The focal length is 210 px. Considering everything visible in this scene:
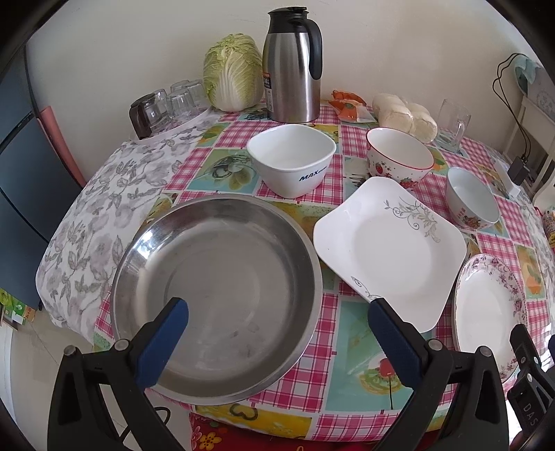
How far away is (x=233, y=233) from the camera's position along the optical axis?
0.262m

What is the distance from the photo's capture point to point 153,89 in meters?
0.535

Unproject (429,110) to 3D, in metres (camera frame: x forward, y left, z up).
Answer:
(0.446, -0.479, 0.403)

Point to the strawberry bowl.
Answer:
[399,158]

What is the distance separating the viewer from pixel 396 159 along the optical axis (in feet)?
1.005

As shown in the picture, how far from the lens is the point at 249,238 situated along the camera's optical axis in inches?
10.06

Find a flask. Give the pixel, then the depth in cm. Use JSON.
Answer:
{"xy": [293, 62], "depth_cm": 31.2}

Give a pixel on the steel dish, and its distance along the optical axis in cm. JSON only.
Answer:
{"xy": [215, 295], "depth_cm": 21.9}

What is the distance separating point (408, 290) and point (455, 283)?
0.079m

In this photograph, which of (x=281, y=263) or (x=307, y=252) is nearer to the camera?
(x=307, y=252)

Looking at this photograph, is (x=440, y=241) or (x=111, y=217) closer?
(x=440, y=241)

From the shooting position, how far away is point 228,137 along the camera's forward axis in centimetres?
39.8

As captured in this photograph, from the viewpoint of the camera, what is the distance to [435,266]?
20.5 cm

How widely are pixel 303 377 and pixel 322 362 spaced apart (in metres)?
0.023

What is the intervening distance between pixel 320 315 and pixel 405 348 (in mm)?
140

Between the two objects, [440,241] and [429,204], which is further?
[429,204]

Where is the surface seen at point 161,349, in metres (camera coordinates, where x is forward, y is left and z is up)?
(0.072, 0.049, -0.047)

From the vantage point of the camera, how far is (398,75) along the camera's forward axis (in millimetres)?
401

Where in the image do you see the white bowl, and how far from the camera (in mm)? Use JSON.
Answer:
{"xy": [291, 158], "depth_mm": 327}

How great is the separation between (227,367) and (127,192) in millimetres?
367

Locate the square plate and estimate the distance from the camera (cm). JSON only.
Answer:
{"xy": [390, 248], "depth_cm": 22.9}

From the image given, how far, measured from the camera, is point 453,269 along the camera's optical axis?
18.4 cm
